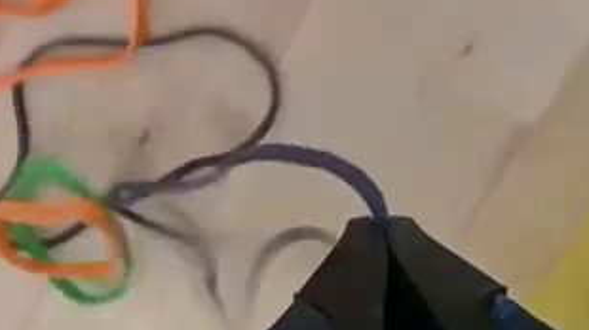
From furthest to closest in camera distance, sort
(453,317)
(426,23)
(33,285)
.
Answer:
1. (33,285)
2. (426,23)
3. (453,317)

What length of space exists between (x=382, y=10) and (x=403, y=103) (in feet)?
0.113

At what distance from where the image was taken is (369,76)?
8.40 inches

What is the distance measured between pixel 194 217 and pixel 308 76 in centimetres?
7.0

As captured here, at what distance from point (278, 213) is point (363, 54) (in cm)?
7.0

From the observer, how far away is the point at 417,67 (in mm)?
212

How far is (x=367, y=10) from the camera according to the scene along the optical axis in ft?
0.666

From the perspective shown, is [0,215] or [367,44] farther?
[0,215]

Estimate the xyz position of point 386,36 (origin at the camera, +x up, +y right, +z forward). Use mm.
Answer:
(44, 32, 207)

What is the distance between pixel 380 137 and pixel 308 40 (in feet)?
0.147

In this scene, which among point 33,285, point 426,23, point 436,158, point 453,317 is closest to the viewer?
point 453,317

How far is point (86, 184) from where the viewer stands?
0.230 m

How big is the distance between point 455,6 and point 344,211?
86 mm

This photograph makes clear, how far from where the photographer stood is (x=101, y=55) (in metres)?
0.208

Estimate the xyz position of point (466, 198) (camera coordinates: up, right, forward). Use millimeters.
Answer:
(-13, 67, 236)

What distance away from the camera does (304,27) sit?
20.5 cm

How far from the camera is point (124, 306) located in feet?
0.839

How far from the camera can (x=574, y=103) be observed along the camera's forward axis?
0.717 feet

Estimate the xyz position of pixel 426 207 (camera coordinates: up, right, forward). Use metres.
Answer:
(-0.017, 0.052, 0.237)

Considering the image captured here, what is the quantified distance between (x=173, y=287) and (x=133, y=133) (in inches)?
2.68

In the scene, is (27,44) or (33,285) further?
(33,285)

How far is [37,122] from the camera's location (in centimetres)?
21.9

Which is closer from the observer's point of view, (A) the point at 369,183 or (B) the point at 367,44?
(B) the point at 367,44
